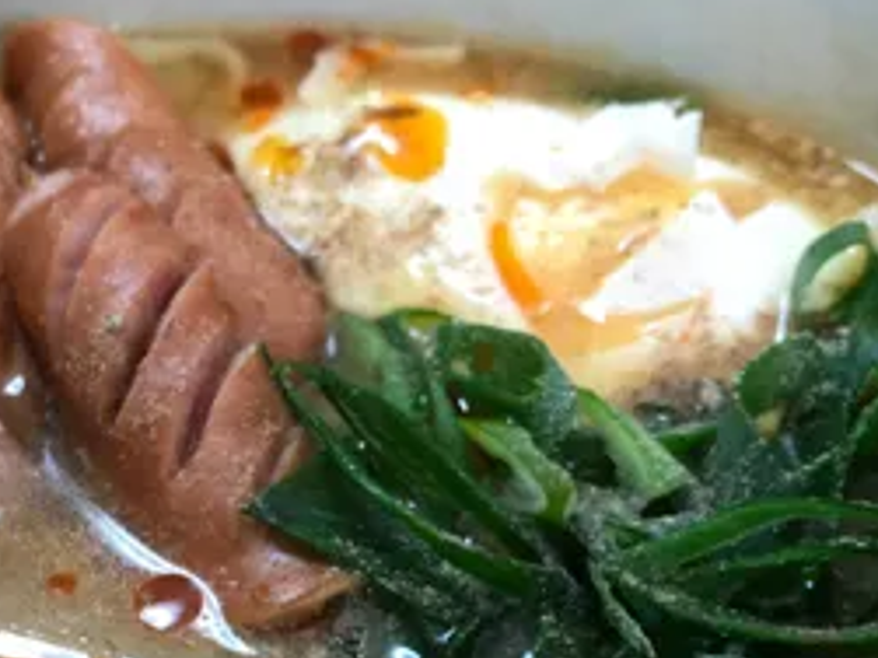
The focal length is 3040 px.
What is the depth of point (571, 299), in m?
0.300
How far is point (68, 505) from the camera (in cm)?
28.0
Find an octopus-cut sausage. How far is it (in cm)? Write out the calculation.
Position in the image: (162, 390)
Edge pixels: (47, 180), (292, 624)
Apparent size = √((292 - 47)² + (624 - 180)²) = 507 px
Actual size ≈ 4.6 cm
Depth = focal length × actual size / apparent size = 3040 × 4.6 / 507 = 27.6 cm
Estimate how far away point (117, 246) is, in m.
0.282
